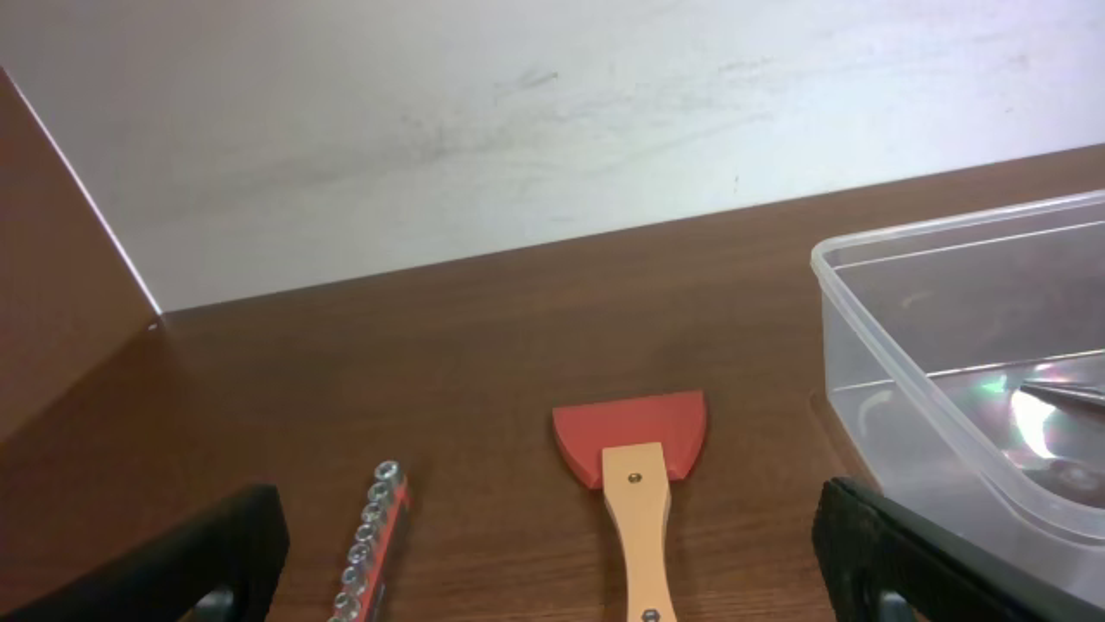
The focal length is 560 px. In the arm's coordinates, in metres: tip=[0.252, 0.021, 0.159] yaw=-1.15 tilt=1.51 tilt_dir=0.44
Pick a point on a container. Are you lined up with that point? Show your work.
Container: pixel (964, 294)
Spot straight below the gripper: below the picture
Gap right in the picture ≈ 0.206 m
Gap up in the picture ≈ 0.205 m
Picture right, in the arm's axes = (cos(yaw), sin(yaw)) = (cos(-1.15), sin(-1.15)) = (0.408, -0.913)
Picture up, in the arm's axes = (-sin(yaw), cos(yaw)) = (0.913, 0.408)
Move = gap right · picture right + gap up · picture up = 0.206 · (0.408, -0.913) + 0.205 · (0.913, 0.408) = (0.271, -0.104) m
New position = tip + move = (0.252, 0.021) + (0.271, -0.104) = (0.523, -0.083) m
Distance to move = √(0.271² + (-0.104)²) = 0.290 m
Lined up (within 0.02 m)? 0.290 ≥ 0.02, so no
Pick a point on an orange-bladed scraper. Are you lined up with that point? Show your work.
Orange-bladed scraper: pixel (631, 439)
Spot straight below the gripper: below the picture
Gap right in the picture ≈ 0.014 m
Gap up in the picture ≈ 0.185 m
Picture right, in the arm's axes = (cos(yaw), sin(yaw)) = (cos(-1.15), sin(-1.15)) = (0.408, -0.913)
Picture up, in the arm's axes = (-sin(yaw), cos(yaw)) = (0.913, 0.408)
Move = gap right · picture right + gap up · picture up = 0.014 · (0.408, -0.913) + 0.185 · (0.913, 0.408) = (0.175, 0.063) m
New position = tip + move = (0.252, 0.021) + (0.175, 0.063) = (0.427, 0.084) m
Distance to move = √(0.175² + 0.063²) = 0.186 m
Lined up (within 0.02 m)? 0.186 ≥ 0.02, so no
